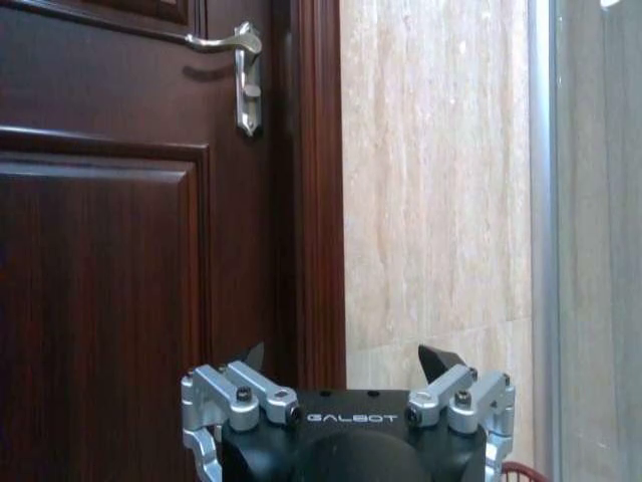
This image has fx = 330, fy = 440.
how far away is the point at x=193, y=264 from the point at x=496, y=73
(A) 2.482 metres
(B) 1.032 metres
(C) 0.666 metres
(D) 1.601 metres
(C)
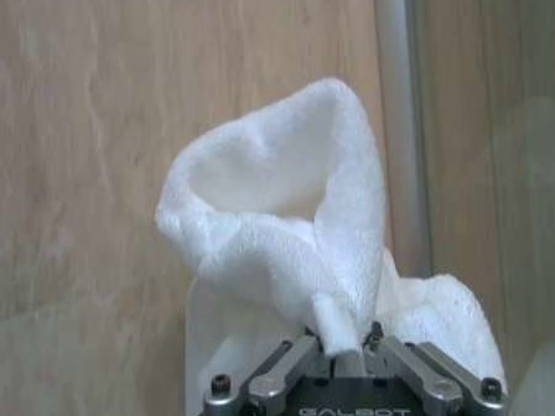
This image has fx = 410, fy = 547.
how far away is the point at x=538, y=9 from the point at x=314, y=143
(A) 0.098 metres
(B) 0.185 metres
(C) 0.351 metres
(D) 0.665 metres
(C)
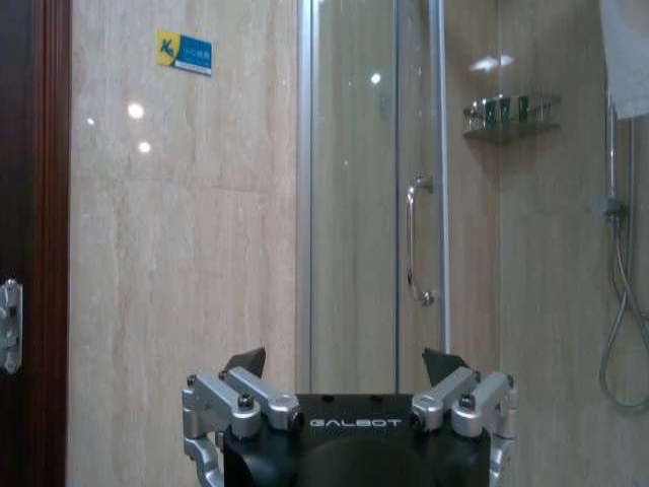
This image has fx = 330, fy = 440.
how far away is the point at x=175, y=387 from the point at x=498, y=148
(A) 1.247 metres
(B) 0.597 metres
(A)
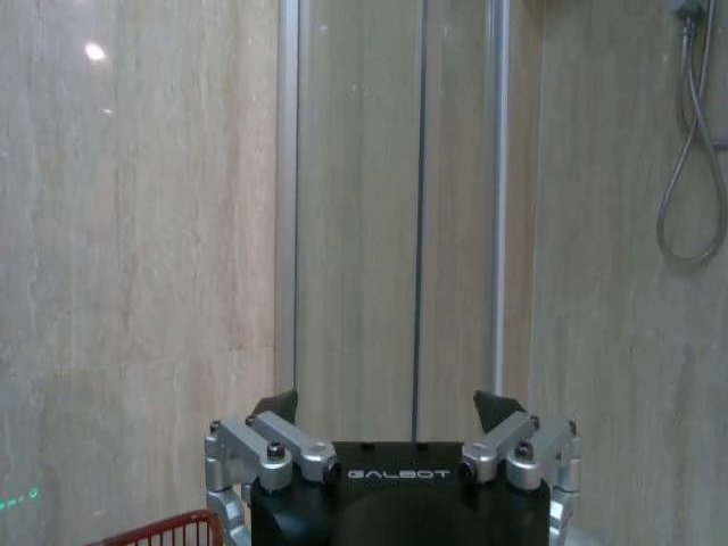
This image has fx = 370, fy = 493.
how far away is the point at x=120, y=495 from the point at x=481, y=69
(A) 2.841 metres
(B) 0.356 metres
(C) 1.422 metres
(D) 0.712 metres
(D)
